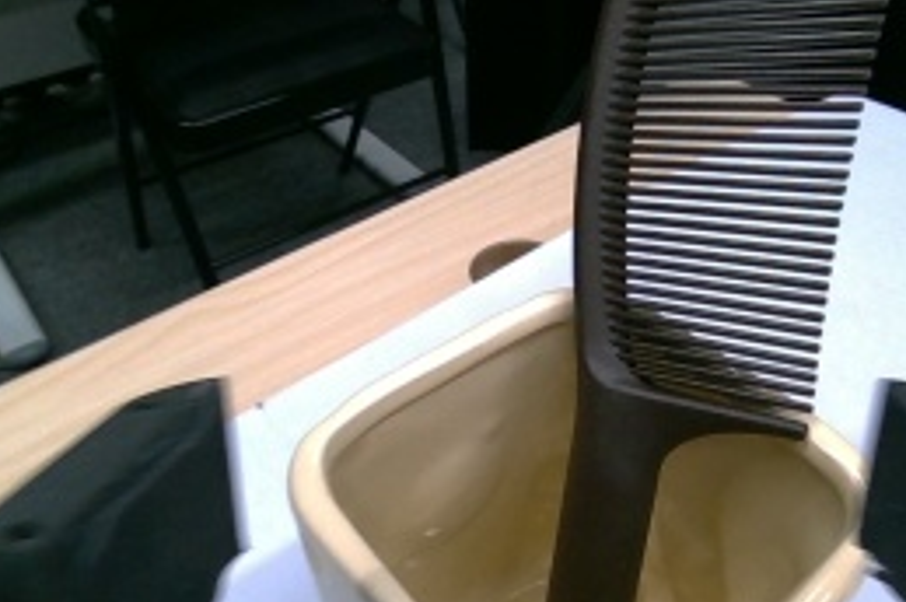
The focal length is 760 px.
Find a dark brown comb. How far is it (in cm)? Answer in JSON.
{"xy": [666, 327], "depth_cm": 13.7}
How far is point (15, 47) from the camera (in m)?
1.24
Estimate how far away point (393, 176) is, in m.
1.52
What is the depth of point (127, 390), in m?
0.32
